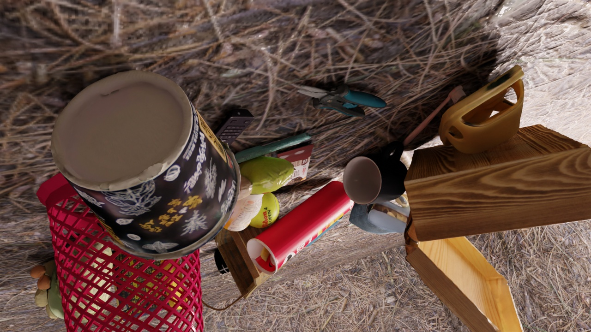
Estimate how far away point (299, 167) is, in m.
0.66
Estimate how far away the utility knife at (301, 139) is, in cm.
55.6
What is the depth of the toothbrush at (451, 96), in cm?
66.7
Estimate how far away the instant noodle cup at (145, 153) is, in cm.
35.3
